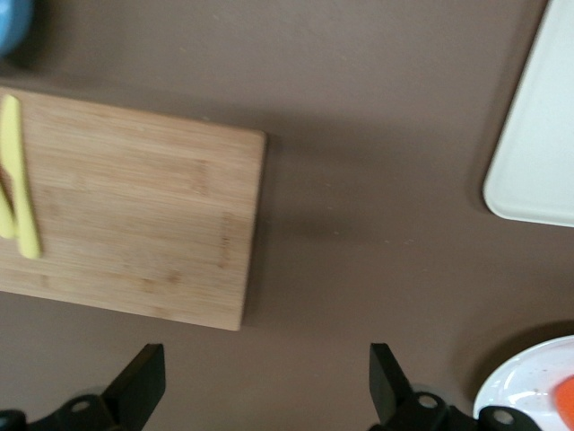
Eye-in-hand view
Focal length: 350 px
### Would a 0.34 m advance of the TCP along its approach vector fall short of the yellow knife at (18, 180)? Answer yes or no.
No

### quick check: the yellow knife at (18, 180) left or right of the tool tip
Left

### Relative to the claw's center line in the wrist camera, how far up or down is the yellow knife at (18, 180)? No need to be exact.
Up 0.09 m

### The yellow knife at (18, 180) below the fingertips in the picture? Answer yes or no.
No

